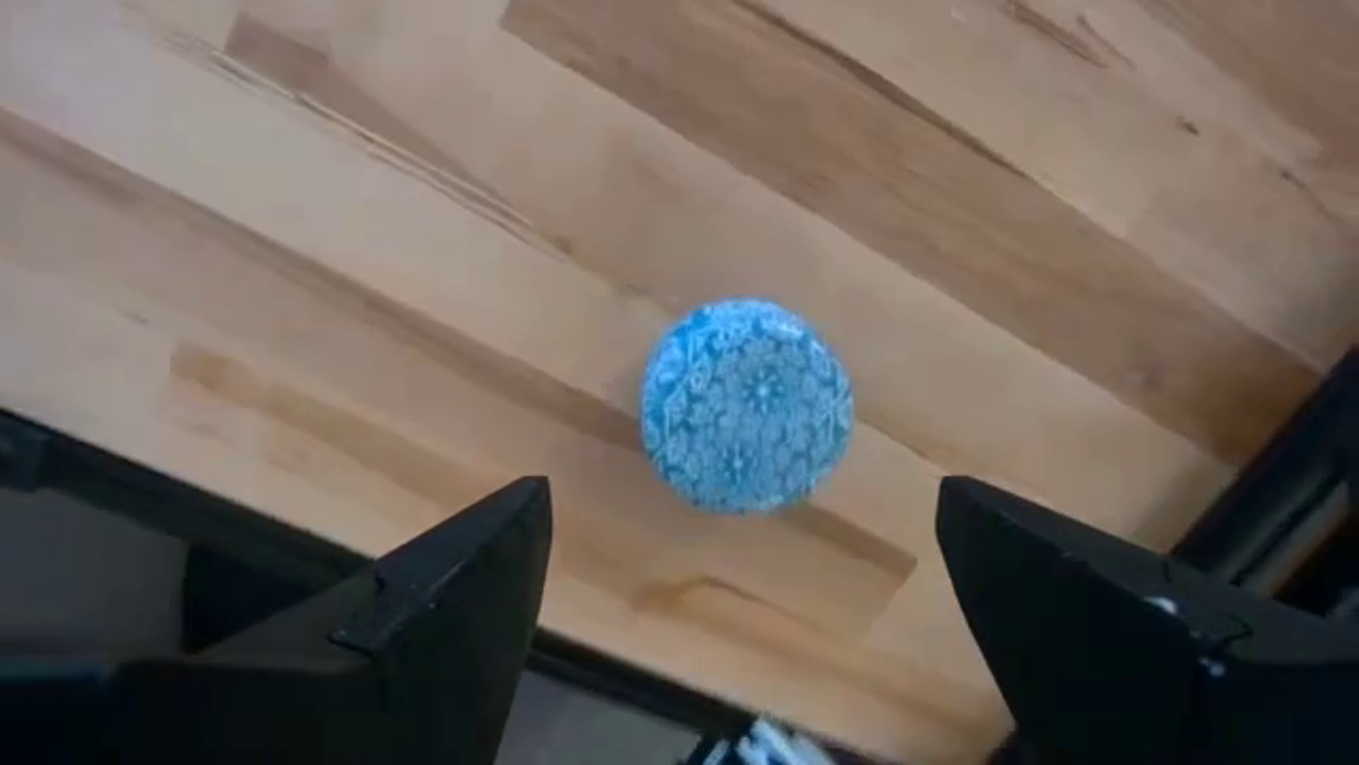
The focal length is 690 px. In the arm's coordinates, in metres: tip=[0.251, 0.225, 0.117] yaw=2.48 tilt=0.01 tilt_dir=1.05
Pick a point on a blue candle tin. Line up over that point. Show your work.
Blue candle tin: pixel (746, 404)
Going straight down, the gripper lands at: (729, 326)
Gap right in the image ≈ 0.005 m
Gap up in the image ≈ -0.023 m
Image right, in the arm's axes = (cos(yaw), sin(yaw)) = (cos(2.48), sin(2.48)) = (-0.789, 0.614)
Image up, in the arm's axes = (-sin(yaw), cos(yaw)) = (-0.614, -0.789)
Move = gap right · image right + gap up · image up = 0.005 · (-0.789, 0.614) + (-0.023) · (-0.614, -0.789) = (0.010, 0.021) m
Target = tip + move = (0.251, 0.225) + (0.010, 0.021) = (0.261, 0.246) m
Length of the move = √(0.010² + 0.021²) = 0.023 m
Lined up before the move (within 0.02 m)? 0.023 ≥ 0.02, so no
